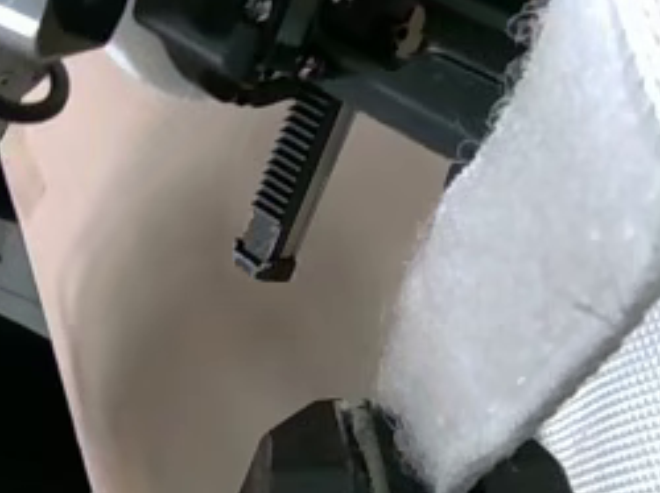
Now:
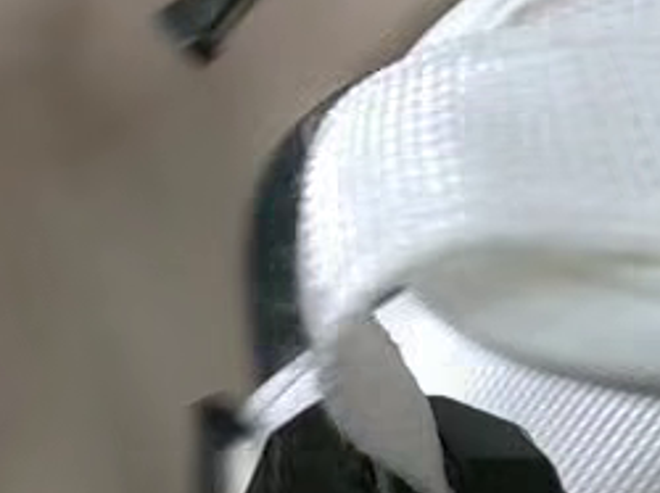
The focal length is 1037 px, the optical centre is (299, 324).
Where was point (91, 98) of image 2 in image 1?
[245, 304]
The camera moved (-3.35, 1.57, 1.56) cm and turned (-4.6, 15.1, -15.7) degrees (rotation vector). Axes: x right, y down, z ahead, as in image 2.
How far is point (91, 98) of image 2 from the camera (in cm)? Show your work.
In image 1: (245, 304)
Lens distortion: small
With the camera's turn undone = (245, 304) rotated by (4.6, -15.1, 15.7) degrees = (-17, 164)
Parallax in x = -17 - 91 = -108 px
Pixels from centre = -17 - 299 = -316 px
Depth = (focal length · move right - pixels from centre · move ahead) / parallax = (1037 · (-3.35) - (-316) · 1.56) / (-108) = (-3473.95 - (-492.96)) / (-108) = -2980.99 / (-108) = 27.6 cm
